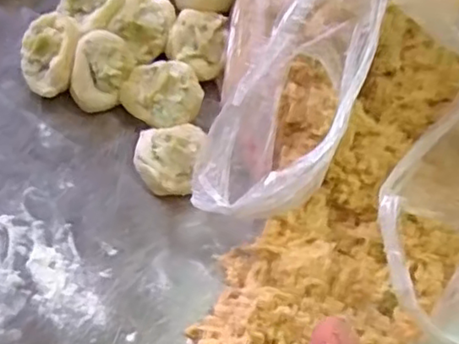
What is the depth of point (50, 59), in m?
0.41
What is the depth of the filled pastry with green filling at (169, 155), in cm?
41.2
